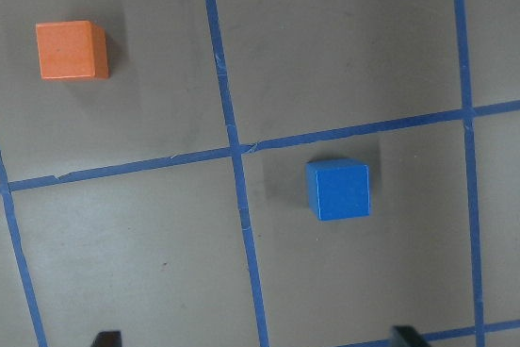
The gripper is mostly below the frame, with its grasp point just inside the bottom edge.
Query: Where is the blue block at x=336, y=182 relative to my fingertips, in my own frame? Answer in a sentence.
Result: Move 94 mm to the right, 28 mm up and 249 mm forward.
